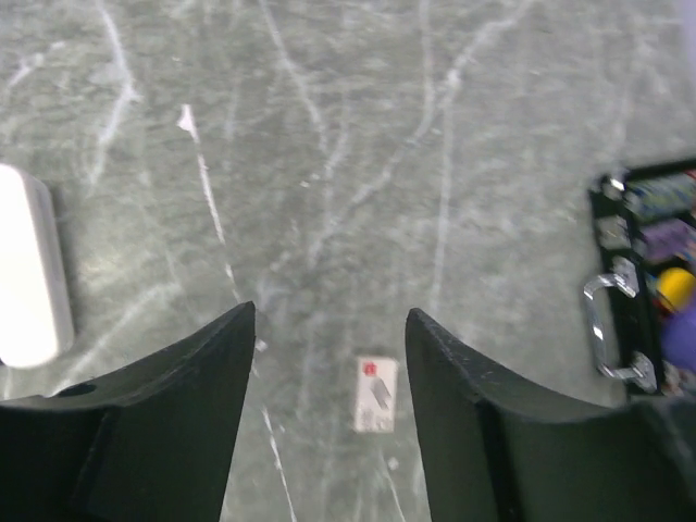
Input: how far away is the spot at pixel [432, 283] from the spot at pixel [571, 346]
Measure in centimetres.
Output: Roughly 17.2 cm in a straight line.
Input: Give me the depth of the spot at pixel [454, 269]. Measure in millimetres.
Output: 366 mm.
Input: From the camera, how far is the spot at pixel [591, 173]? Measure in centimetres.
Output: The spot at pixel [591, 173] sits about 44.0 cm away.
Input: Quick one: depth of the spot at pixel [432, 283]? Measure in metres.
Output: Depth: 0.356 m.
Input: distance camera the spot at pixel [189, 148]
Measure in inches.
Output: Close to 11.3 in.
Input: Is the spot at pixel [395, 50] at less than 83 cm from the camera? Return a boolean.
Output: true
